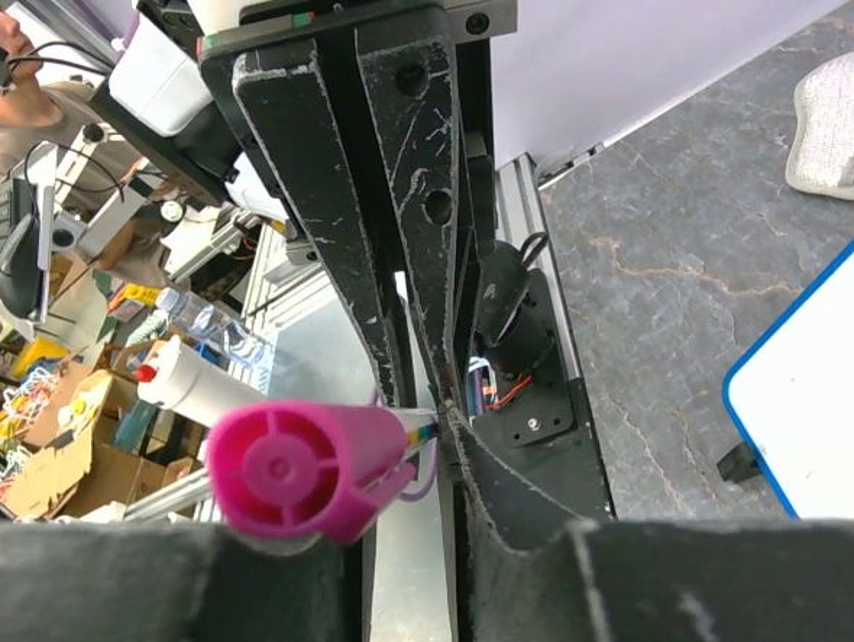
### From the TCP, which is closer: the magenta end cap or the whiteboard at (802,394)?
magenta end cap

